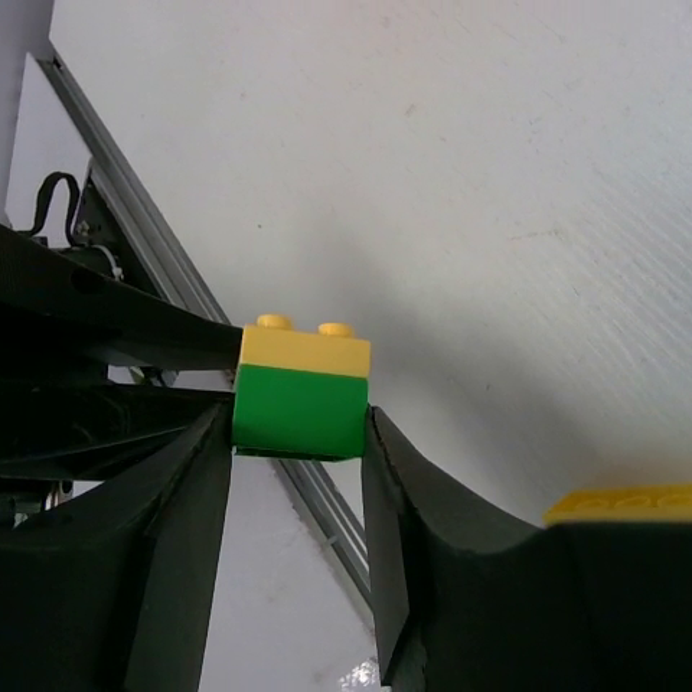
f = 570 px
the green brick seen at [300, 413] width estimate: 2 centimetres.
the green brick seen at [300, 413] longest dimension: 3 centimetres.
